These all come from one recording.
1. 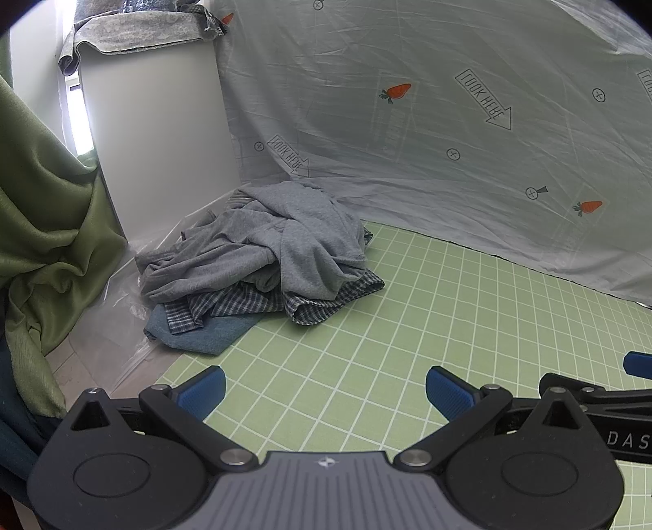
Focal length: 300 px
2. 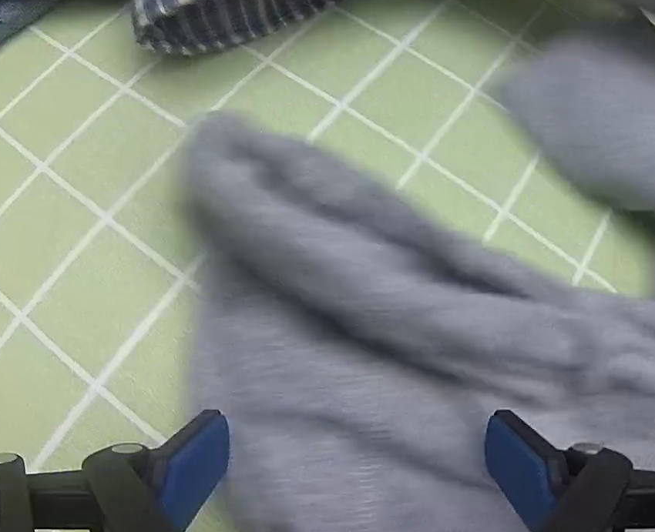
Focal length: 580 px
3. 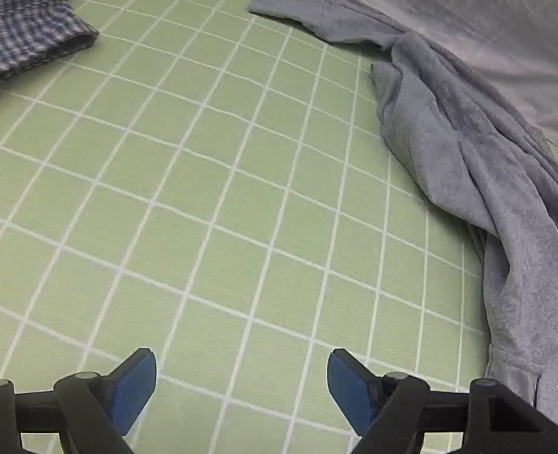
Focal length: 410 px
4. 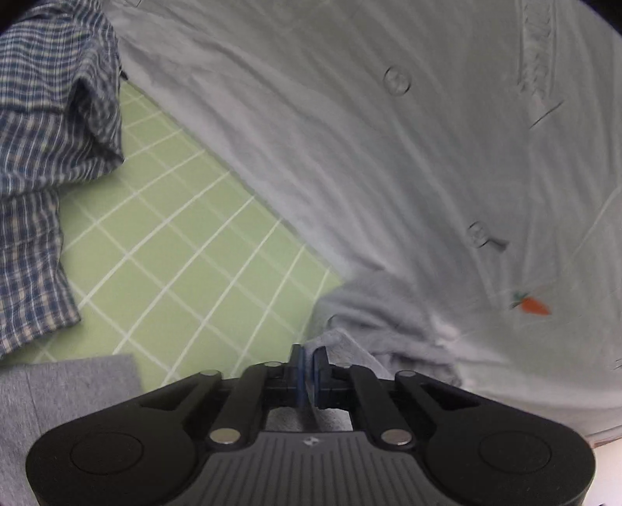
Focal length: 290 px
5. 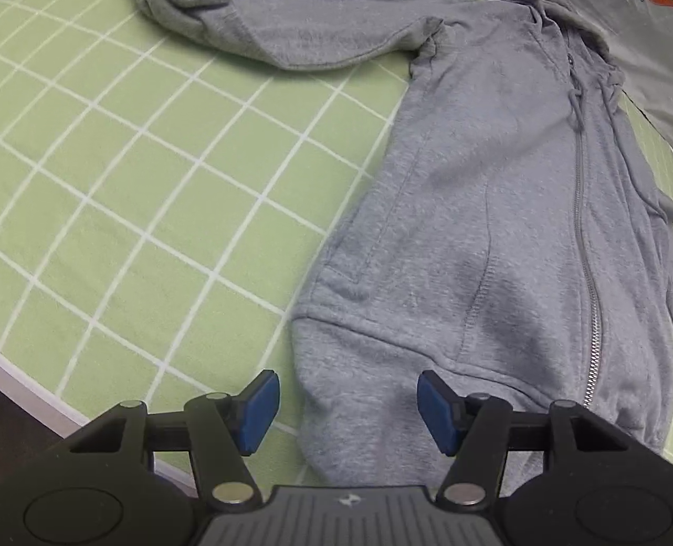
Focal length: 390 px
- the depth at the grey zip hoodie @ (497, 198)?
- 23.1 centimetres
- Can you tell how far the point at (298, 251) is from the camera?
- 19.0 centimetres
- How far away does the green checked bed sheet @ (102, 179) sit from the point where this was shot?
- 16.4 centimetres
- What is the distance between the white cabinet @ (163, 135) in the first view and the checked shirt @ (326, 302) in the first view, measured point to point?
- 52.6 centimetres
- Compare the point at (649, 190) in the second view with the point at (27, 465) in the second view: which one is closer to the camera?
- the point at (27, 465) in the second view
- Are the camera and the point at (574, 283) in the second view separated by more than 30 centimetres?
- nope
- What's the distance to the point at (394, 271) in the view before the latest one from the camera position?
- 35.4 centimetres
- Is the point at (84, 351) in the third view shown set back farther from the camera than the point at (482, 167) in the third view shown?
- nope
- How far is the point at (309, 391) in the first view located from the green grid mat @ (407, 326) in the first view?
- 17.5 centimetres
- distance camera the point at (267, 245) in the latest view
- 18.5 centimetres
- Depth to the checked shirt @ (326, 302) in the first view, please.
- 44.1 centimetres
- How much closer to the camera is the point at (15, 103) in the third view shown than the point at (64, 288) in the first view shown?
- 18.3 centimetres
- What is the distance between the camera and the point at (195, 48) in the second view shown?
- 21.4 centimetres
